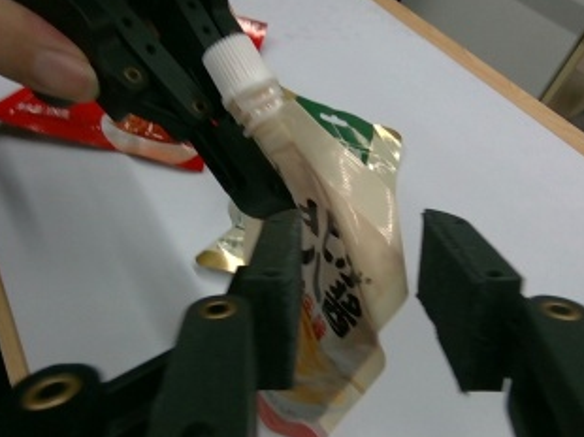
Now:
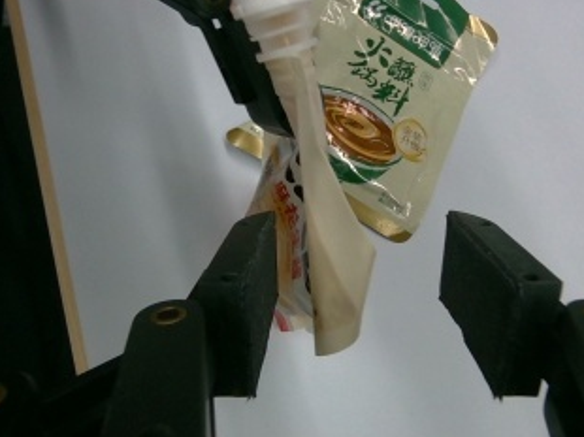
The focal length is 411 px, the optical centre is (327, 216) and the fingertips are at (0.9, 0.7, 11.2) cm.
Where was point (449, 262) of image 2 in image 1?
[424, 260]
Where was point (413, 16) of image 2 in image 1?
[329, 134]
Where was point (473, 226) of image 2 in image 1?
[447, 224]
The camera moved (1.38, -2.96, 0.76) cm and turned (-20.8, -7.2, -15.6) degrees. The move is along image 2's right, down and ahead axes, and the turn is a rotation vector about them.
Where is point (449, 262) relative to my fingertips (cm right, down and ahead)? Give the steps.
Match in image 1: (424, 260)
Lens distortion: small
Without the rotation = (424, 260) rotated by (20.8, 7.2, 15.6) degrees = (487, 143)
Disparity in y = 143 − 262 = -119 px
Pixels from centre = 143 − 216 = -73 px
Depth = (focal length × move down − pixels from centre × move ahead) ÷ disparity = (411 × (-2.96) − (-73) × 0.76) ÷ (-119) = (-1216.56 − (-55.48)) ÷ (-119) = -1161.08 ÷ (-119) = 9.8 cm
Right of the camera = (x − centre x) × depth ÷ focal length = (449 − 327) × 9.8 ÷ 411 = 2.9 cm
Down from the camera = (y − centre y) × depth ÷ focal length = (262 − 216) × 9.8 ÷ 411 = 1.1 cm
From the fingertips = (right, down, depth) − fingertips = (2.9, 1.1, 9.8) − (0.9, 0.7, 11.2) = (2.0, 0.4, -1.4) cm
Would closing now pinch that exact spot? maybe
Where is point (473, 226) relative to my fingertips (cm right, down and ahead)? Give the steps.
Match in image 1: (447, 224)
Lens distortion: small
Without the rotation = (447, 224) rotated by (20.8, 7.2, 15.6) degrees = (527, 111)
Disparity in y = 111 − 226 = -115 px
Pixels from centre = 111 − 216 = -105 px
Depth = (focal length × move down − pixels from centre × move ahead) ÷ disparity = (411 × (-2.96) − (-105) × 0.76) ÷ (-115) = (-1216.56 − (-79.8)) ÷ (-115) = -1136.76 ÷ (-115) = 9.9 cm
Right of the camera = (x − centre x) × depth ÷ focal length = (473 − 327) × 9.9 ÷ 411 = 3.5 cm
Down from the camera = (y − centre y) × depth ÷ focal length = (226 − 216) × 9.9 ÷ 411 = 0.2 cm
From the fingertips = (right, down, depth) − fingertips = (3.5, 0.2, 9.9) − (0.9, 0.7, 11.2) = (2.6, -0.5, -1.3) cm
Would closing now pinch that exact spot? maybe
